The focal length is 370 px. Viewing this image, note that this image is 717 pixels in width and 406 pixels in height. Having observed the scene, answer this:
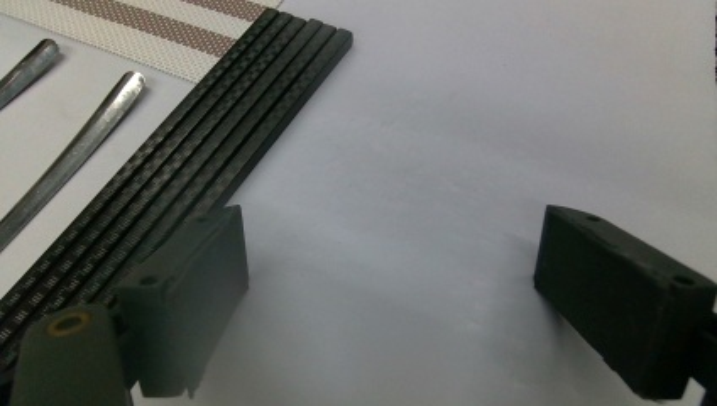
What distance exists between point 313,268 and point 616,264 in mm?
69

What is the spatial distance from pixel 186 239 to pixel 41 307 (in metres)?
0.056

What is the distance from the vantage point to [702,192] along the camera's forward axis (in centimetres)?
11.2

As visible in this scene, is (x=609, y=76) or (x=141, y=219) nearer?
(x=141, y=219)

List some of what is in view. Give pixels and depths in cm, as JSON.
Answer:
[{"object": "black chopsticks", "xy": [195, 159], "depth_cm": 11.3}]

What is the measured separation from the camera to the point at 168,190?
0.356ft

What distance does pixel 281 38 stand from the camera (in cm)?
13.7

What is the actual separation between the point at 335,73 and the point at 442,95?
0.040 meters

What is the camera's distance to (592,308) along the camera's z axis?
0.072 meters

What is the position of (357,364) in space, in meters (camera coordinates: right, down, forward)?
(0.000, 0.040, 0.090)

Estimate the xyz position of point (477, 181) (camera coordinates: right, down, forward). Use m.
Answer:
(0.038, -0.007, 0.114)

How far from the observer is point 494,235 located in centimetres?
10.6

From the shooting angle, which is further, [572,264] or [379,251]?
[379,251]

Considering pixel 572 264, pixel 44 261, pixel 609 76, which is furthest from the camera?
pixel 609 76

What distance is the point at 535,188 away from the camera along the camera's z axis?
0.370 feet

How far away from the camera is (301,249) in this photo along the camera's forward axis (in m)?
0.104

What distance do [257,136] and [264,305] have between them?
0.053 meters

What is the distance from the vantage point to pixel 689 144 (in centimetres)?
12.0
